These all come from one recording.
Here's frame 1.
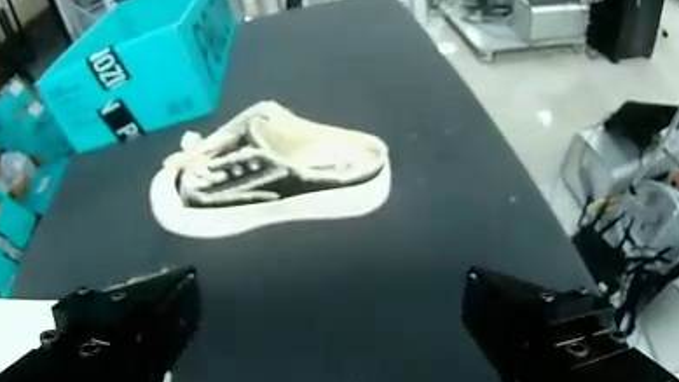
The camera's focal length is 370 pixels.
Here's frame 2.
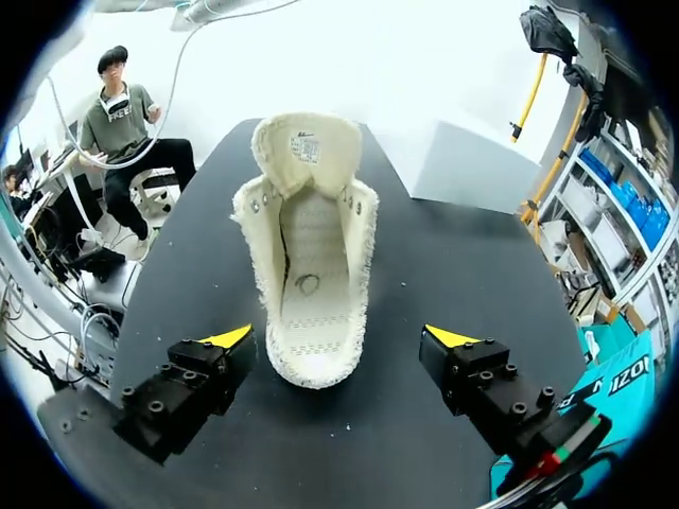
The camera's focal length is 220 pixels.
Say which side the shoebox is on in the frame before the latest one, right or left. left
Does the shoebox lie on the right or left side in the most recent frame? right
